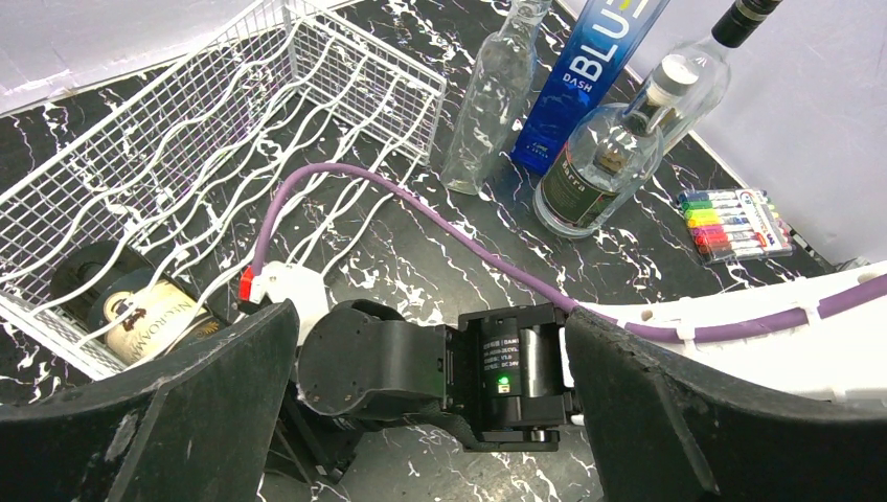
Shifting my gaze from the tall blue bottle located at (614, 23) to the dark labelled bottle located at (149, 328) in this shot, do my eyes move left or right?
Left

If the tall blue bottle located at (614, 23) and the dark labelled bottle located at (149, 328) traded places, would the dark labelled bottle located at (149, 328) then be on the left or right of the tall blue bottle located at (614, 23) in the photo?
Right

